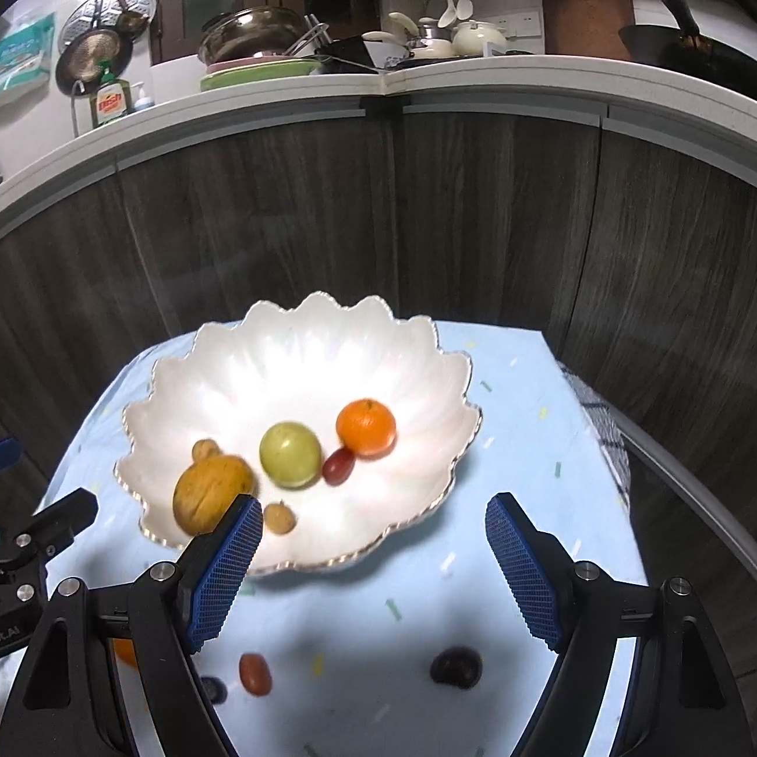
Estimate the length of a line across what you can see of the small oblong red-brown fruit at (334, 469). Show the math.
True size ≈ 2.9 cm
Edges: (325, 480), (352, 452)
Size in pixels = √((352 − 325)² + (480 − 452)²) = 39 px
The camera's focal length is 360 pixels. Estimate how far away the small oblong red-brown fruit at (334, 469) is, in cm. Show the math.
Depth = focal length × true size ÷ size in pixels = 360 × 2.9 ÷ 39 = 26.8 cm
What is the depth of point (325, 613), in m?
0.201
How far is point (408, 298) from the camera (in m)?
0.683
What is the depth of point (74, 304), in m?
0.387
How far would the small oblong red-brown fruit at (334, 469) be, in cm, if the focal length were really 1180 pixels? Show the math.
Depth = focal length × true size ÷ size in pixels = 1180 × 2.9 ÷ 39 = 87.7 cm
